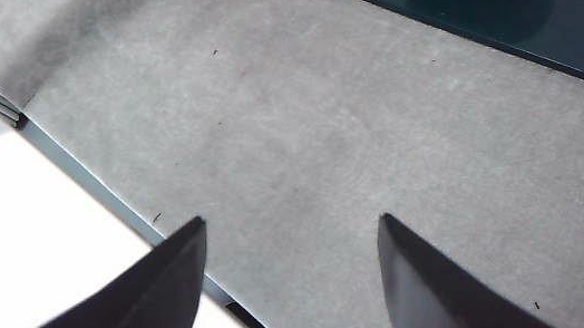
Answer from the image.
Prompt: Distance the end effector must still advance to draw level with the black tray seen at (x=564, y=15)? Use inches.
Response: about 10 inches

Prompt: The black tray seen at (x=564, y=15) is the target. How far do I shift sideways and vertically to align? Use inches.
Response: right: 8 inches and up: 0 inches

